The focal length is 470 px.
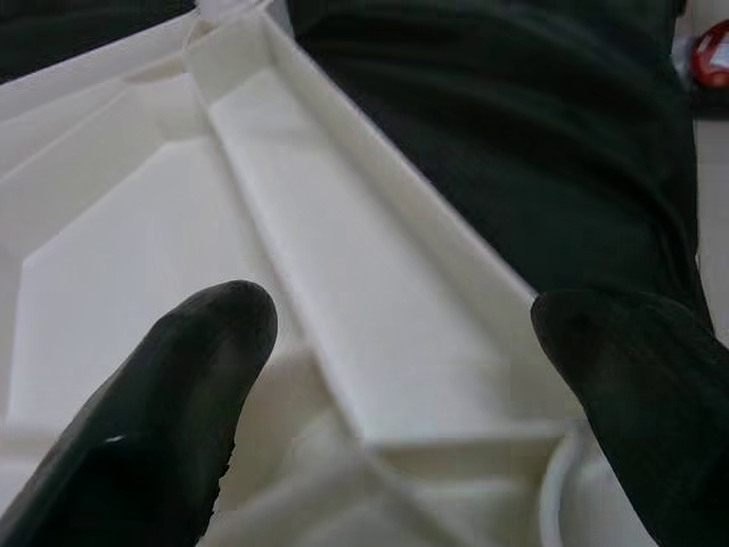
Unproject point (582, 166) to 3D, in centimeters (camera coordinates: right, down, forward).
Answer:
(8.8, -4.4, 19.3)

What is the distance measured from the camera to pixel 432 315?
13.9 centimetres

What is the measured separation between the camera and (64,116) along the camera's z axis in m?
0.243

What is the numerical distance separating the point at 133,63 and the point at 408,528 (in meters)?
0.269

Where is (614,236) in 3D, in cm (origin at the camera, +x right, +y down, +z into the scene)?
(9.0, -1.4, 17.1)

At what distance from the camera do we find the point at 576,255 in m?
0.165

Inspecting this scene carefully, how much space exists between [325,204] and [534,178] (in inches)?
3.41

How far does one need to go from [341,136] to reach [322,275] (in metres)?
0.074

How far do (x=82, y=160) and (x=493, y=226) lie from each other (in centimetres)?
19.5

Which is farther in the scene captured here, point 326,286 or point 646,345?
point 326,286

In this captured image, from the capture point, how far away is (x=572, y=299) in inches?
3.51

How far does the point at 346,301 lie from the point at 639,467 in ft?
0.306

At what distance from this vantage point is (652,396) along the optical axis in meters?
0.066

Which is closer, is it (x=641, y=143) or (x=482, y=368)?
(x=482, y=368)

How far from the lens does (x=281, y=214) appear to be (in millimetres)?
181

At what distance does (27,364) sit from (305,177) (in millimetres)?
122

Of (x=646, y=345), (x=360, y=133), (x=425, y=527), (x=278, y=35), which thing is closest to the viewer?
(x=646, y=345)

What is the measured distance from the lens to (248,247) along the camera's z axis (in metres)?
0.175

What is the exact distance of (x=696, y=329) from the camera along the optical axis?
0.223 feet

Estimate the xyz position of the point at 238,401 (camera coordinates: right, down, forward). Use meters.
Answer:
(-0.024, 0.024, 0.085)

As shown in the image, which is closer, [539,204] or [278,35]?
[539,204]

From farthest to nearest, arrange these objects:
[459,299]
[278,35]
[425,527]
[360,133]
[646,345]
1. [278,35]
2. [360,133]
3. [459,299]
4. [425,527]
5. [646,345]

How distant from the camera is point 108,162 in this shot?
0.740ft
